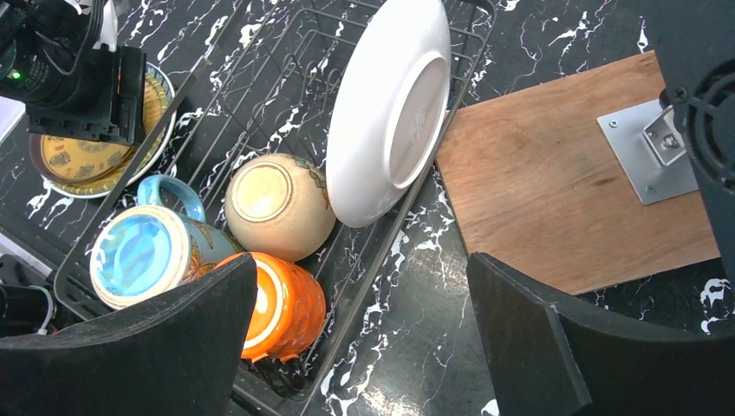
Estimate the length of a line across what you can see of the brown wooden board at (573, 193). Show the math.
Actual size ≈ 21.8 cm
Edge pixels: (540, 85), (602, 286)
Apparent size = √((602 - 540)² + (286 - 85)²) = 210 px
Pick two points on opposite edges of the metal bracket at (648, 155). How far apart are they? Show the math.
Actual size ≈ 10.0 cm
Edge pixels: (632, 107), (663, 200)
Apparent size = √((663 - 632)² + (200 - 107)²) = 98 px
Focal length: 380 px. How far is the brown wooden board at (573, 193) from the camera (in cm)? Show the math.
Distance = focal length · actual size / apparent size = 380 · 21.8 / 210 = 39.4 cm
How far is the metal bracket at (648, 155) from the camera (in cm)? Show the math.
Distance = focal length · actual size / apparent size = 380 · 10.0 / 98 = 38.8 cm
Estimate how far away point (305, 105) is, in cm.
46.7
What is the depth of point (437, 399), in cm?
34.9
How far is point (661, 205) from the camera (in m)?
0.352
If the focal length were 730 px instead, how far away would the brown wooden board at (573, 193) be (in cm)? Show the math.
Distance = focal length · actual size / apparent size = 730 · 21.8 / 210 = 75.8 cm
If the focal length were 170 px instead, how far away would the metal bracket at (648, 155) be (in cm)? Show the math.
Distance = focal length · actual size / apparent size = 170 · 10.0 / 98 = 17.3 cm
